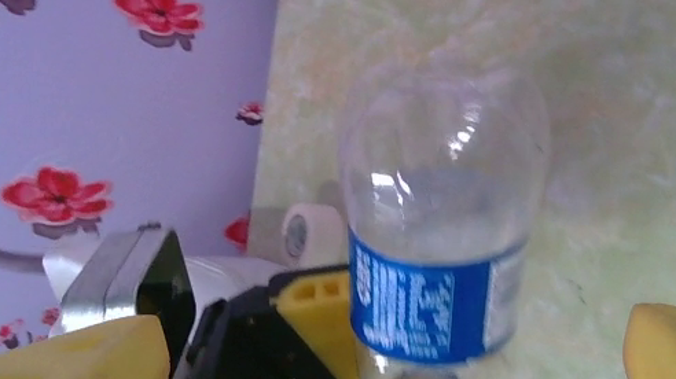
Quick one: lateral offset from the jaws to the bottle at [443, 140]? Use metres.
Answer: Right 0.014 m
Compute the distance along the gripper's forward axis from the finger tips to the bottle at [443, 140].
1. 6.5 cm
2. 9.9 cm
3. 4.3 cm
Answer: 1. 6.5 cm
